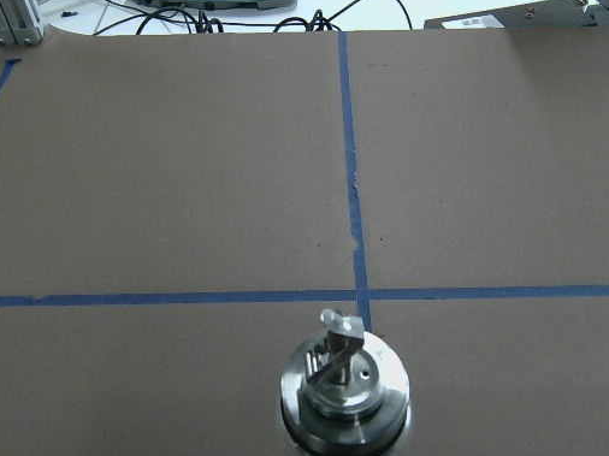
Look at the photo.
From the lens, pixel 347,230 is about 49.2 cm away.
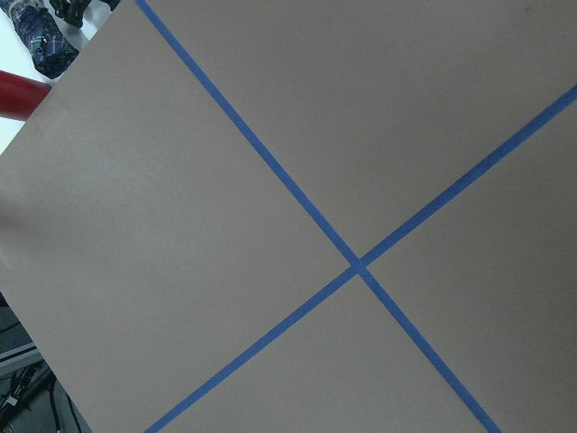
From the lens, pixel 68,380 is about 53.3 cm away.
